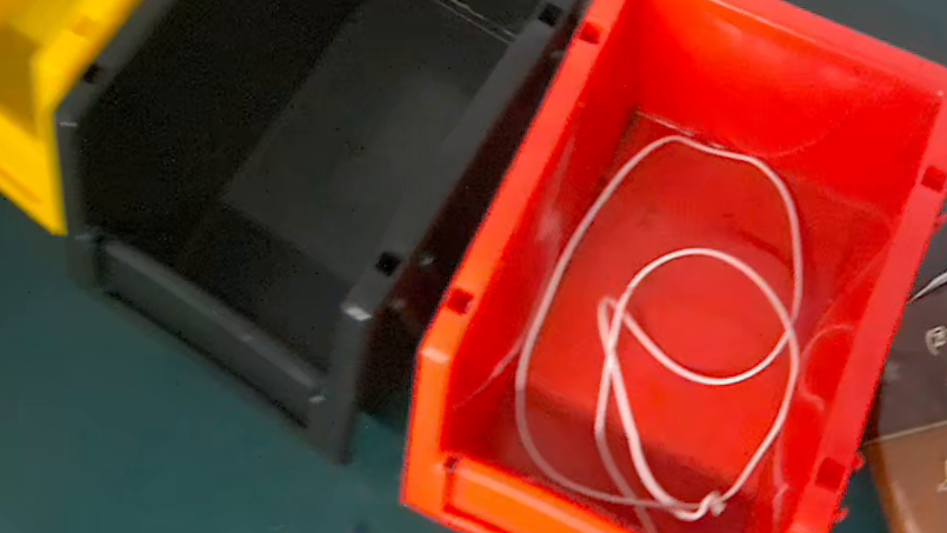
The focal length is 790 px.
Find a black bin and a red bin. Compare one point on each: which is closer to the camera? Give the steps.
Black bin: pixel (289, 128), depth ≈ 32.6 cm
Red bin: pixel (706, 74), depth ≈ 28.5 cm
Depths: 28.5 < 32.6
Answer: red bin
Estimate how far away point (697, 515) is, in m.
0.287
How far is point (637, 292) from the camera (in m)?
0.309
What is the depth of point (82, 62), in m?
0.248
